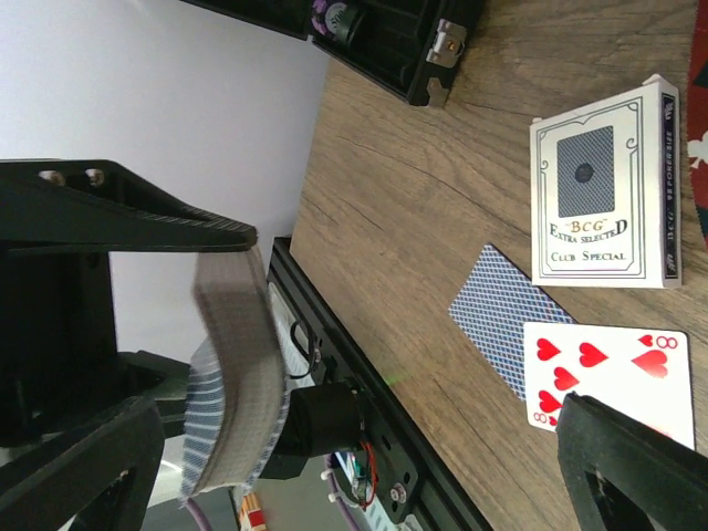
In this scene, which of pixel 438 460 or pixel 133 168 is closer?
pixel 438 460

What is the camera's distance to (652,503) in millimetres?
66

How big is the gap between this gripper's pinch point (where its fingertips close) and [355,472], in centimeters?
35.1

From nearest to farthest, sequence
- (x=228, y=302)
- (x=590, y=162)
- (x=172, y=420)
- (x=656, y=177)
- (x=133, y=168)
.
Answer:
1. (x=228, y=302)
2. (x=172, y=420)
3. (x=656, y=177)
4. (x=590, y=162)
5. (x=133, y=168)

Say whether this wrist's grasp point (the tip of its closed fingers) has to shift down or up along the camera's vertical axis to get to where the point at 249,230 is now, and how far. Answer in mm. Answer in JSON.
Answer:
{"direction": "up", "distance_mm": 46}

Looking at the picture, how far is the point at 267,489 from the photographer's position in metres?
0.67

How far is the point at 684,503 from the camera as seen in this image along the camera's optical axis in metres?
0.06

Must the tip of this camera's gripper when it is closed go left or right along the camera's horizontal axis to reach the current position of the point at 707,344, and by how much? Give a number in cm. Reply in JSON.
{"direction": "right", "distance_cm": 15.0}

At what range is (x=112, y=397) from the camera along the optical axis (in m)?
0.17

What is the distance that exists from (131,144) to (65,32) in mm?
120

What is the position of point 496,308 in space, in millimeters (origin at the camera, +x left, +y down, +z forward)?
(-94, 28, 281)

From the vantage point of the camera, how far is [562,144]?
21.9 cm

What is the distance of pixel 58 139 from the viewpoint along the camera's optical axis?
0.46 m

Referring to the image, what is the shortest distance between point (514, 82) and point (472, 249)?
0.360ft

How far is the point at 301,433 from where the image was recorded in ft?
1.20

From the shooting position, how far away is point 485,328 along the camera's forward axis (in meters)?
0.29

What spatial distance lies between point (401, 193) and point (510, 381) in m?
0.18

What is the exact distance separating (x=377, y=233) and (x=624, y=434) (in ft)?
1.10

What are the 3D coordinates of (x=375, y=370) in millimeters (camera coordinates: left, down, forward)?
(-23, 100, 411)

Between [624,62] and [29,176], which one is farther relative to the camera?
[624,62]

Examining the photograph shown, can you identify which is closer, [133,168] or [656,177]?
[656,177]

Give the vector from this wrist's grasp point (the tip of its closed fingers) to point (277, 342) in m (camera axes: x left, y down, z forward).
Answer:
(0.020, -0.015, 0.012)

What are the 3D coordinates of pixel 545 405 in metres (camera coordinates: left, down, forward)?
(-0.112, 0.081, 0.248)

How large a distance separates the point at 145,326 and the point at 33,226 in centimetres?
55.4

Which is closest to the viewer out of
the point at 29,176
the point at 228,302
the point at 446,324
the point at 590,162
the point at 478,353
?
the point at 228,302

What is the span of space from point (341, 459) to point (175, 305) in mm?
333

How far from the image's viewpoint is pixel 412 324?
35.9 centimetres
